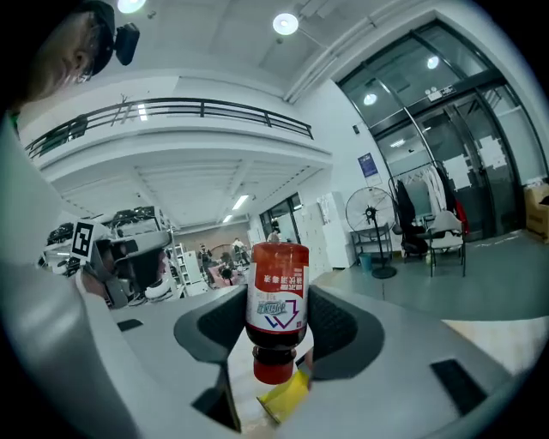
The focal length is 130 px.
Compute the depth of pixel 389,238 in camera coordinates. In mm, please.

2195 mm

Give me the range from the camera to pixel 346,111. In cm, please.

232.0 cm

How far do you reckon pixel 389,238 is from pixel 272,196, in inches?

170.9 in

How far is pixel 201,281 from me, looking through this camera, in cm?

525.5 cm

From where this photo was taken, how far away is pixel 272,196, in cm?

544.1 cm

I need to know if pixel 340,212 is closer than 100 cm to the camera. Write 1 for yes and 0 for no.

0

